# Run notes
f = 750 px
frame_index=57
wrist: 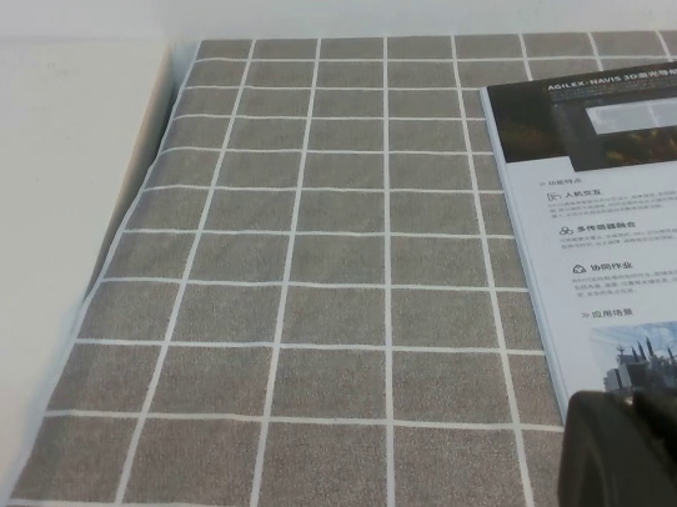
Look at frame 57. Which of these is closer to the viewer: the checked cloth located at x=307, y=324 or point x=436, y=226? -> checked cloth located at x=307, y=324
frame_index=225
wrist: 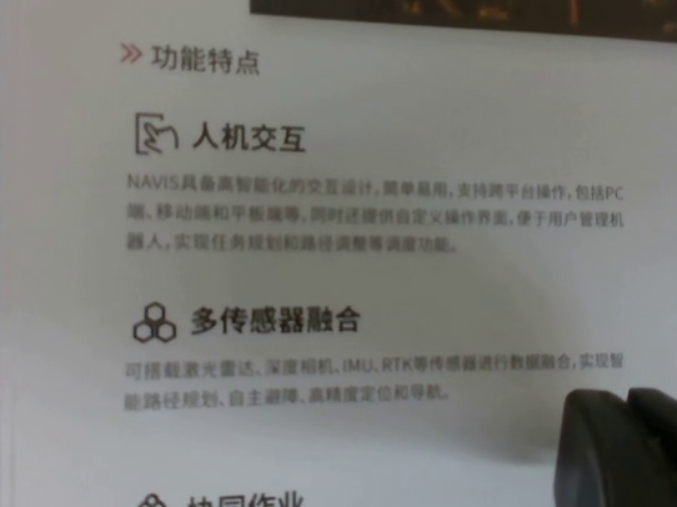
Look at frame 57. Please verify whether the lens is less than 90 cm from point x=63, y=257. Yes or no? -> yes
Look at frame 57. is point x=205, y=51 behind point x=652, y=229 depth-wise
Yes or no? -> yes
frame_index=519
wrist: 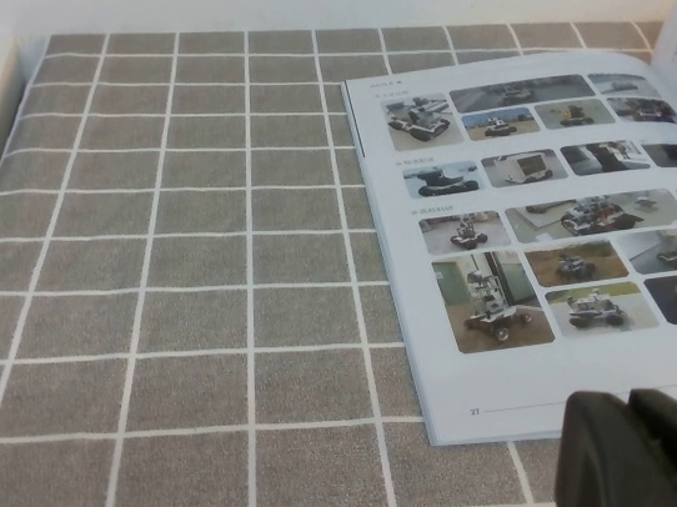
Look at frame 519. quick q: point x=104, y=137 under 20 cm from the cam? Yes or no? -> no
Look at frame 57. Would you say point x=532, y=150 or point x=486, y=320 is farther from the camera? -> point x=532, y=150
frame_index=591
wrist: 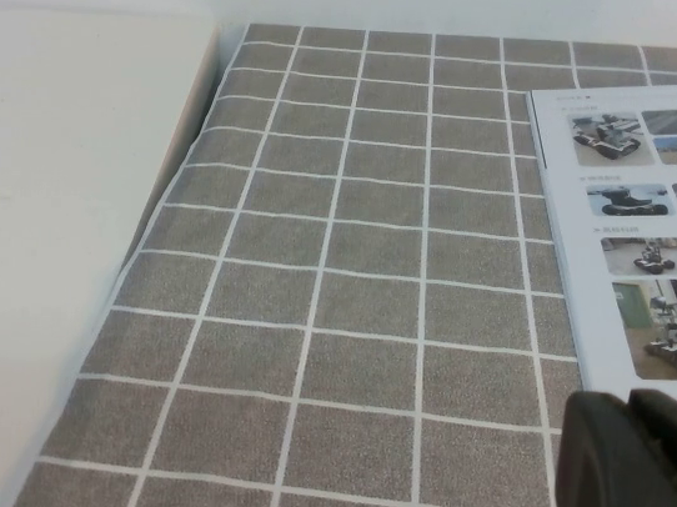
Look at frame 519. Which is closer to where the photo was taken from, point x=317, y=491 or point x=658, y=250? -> point x=317, y=491
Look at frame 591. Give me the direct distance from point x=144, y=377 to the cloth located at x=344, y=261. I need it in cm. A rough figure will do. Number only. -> 11
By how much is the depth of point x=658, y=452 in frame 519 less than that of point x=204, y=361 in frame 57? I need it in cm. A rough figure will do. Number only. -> 23
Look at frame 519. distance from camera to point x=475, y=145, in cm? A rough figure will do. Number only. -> 43
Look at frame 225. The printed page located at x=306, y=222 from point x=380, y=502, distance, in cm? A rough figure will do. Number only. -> 5
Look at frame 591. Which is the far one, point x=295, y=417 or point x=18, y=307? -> point x=18, y=307
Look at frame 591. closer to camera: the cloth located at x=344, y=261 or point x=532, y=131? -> cloth located at x=344, y=261
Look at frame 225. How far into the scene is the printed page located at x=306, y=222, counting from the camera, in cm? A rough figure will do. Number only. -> 13
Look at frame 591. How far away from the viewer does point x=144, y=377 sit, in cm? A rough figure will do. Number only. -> 30
